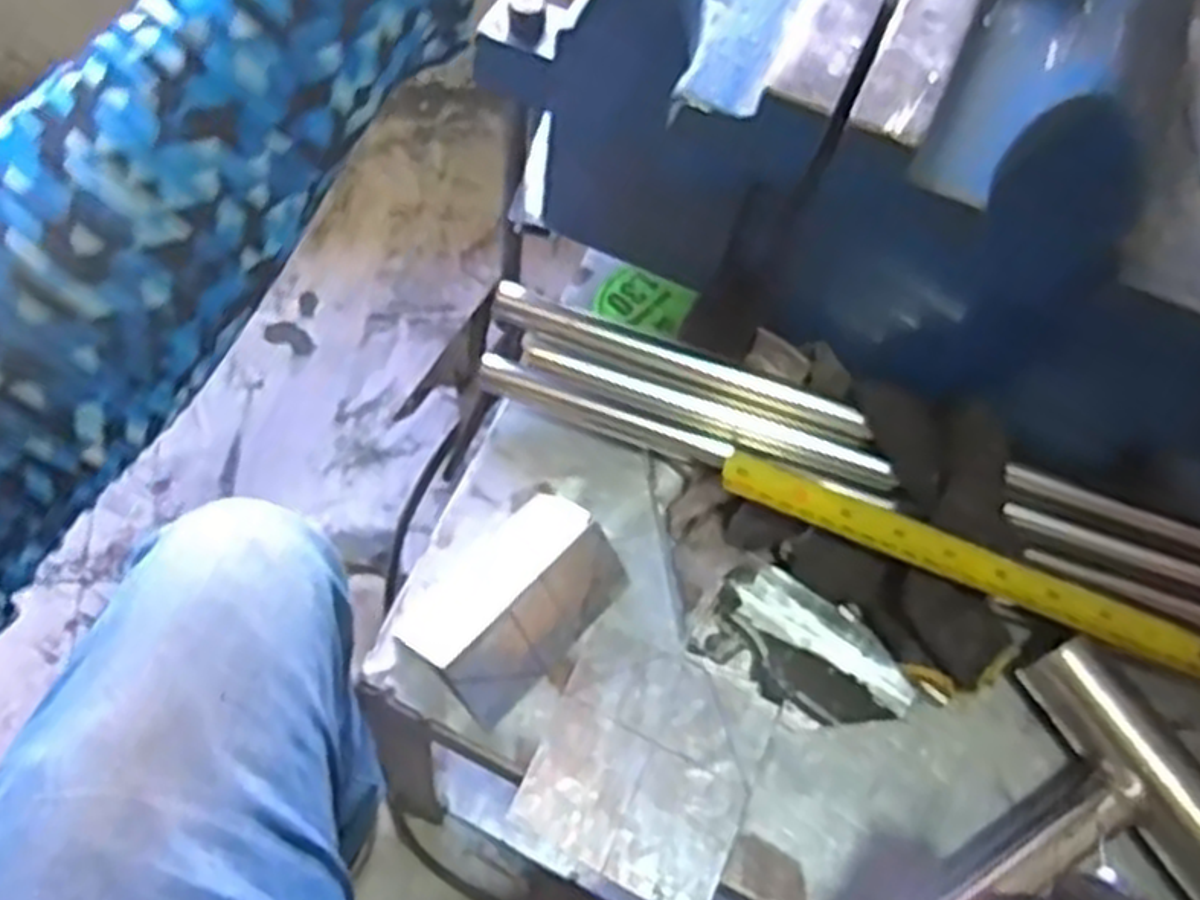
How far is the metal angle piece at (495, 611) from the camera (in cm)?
50.9
